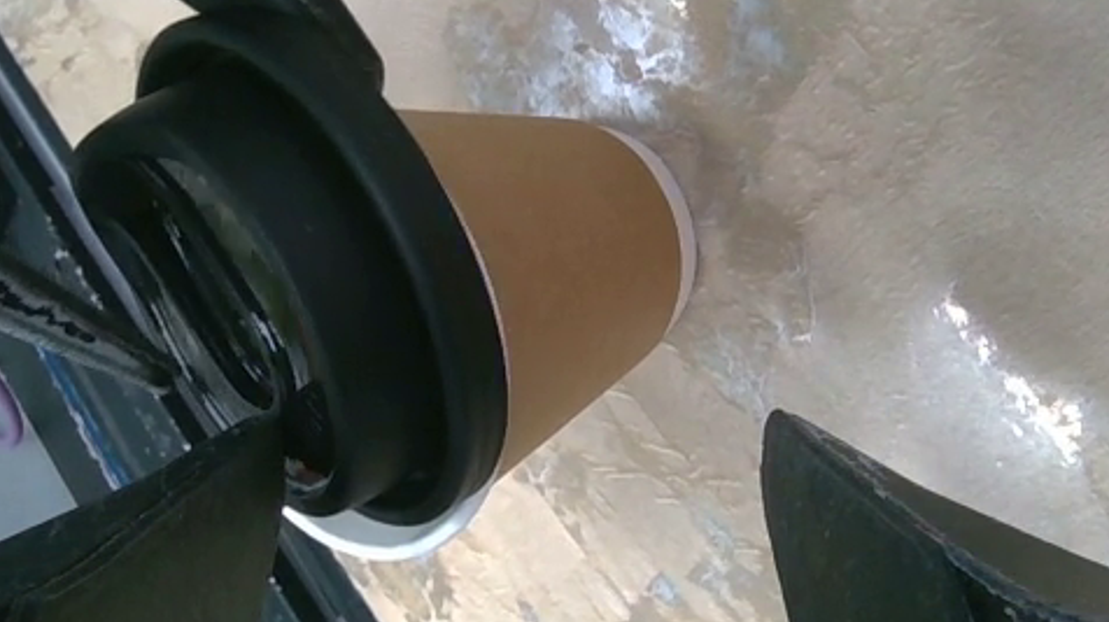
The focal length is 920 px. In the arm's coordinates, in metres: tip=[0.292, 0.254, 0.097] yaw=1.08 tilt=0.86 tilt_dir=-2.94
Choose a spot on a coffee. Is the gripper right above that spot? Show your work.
Coffee: pixel (560, 264)
Where the gripper would land: (522, 434)
Offset right in the image: about -0.002 m
Offset up in the image: about 0.026 m
Image right, in the arm's axes = (cos(yaw), sin(yaw)) = (cos(1.08), sin(1.08)) = (0.471, 0.882)
Image up, in the arm's axes = (-sin(yaw), cos(yaw)) = (-0.882, 0.471)
Move = offset right * image right + offset up * image up = -0.002 * (0.471, 0.882) + 0.026 * (-0.882, 0.471) = (-0.024, 0.010) m
Goal = tip + move = (0.292, 0.254) + (-0.024, 0.010) = (0.268, 0.264) m
Distance to move = sqrt((-0.024)^2 + 0.010^2) = 0.026 m
Lined up (within 0.02 m)? 0.026 >= 0.02, so no
